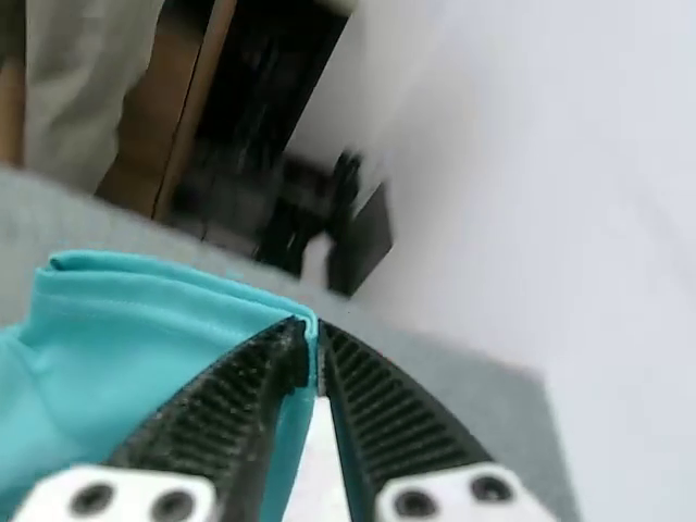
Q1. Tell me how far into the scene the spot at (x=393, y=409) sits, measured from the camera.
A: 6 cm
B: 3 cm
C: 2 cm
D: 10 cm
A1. D

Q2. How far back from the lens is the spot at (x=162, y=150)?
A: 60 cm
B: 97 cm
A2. B

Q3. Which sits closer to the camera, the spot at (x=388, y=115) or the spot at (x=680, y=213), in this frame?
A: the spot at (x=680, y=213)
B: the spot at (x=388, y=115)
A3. A

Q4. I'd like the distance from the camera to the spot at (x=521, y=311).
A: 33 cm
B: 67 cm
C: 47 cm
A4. B

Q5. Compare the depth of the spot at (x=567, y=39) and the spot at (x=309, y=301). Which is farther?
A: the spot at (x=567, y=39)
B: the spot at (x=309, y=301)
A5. A

